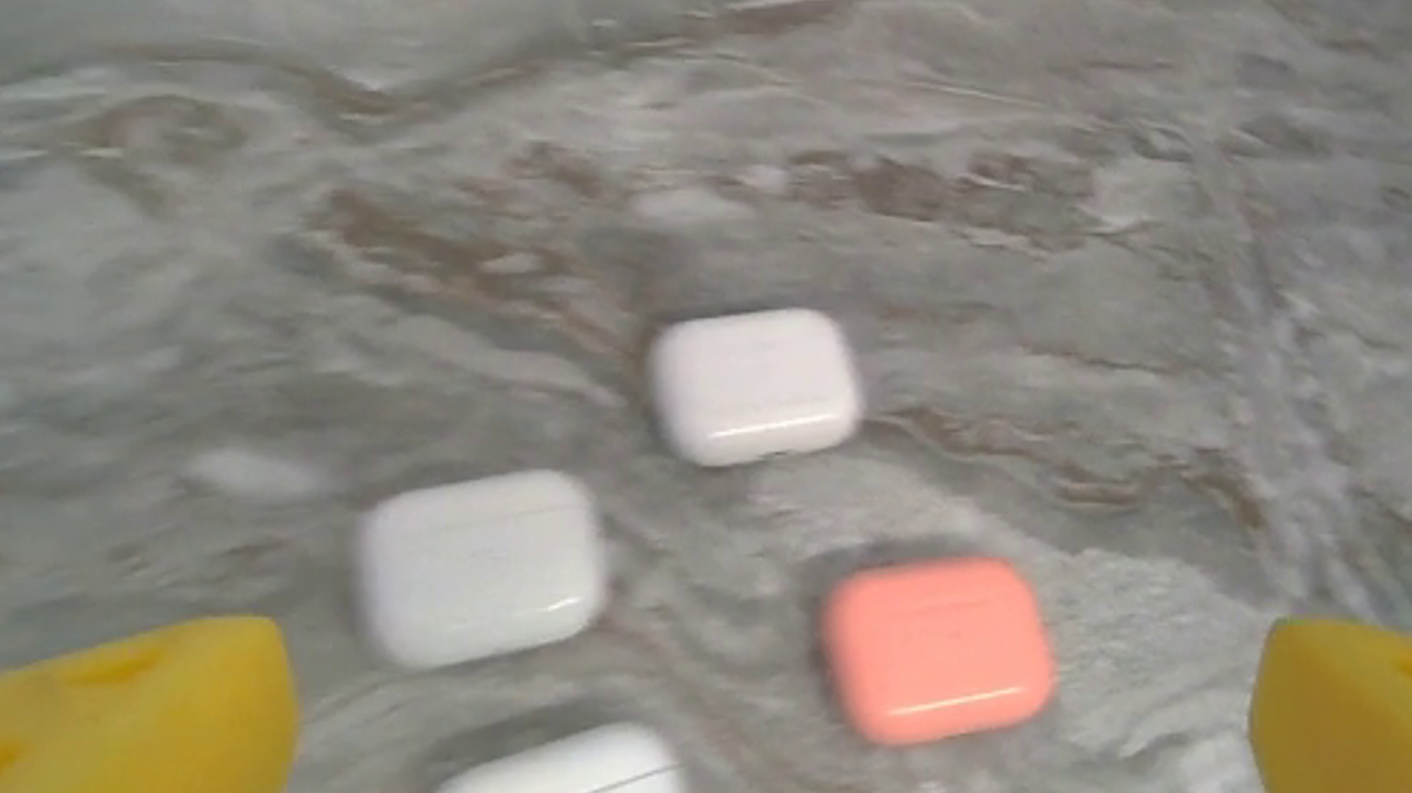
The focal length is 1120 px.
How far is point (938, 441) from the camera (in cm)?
34.6
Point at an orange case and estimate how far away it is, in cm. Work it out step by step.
Location: (938, 649)
Edges: (831, 670), (1043, 627)
Apparent size = √((1043 − 831)² + (670 − 627)²) = 216 px
True size ≈ 5.8 cm
Distance = focal length × true size ÷ apparent size = 1120 × 5.8 ÷ 216 = 30.1 cm
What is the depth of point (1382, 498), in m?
0.369
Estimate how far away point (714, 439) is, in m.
0.314
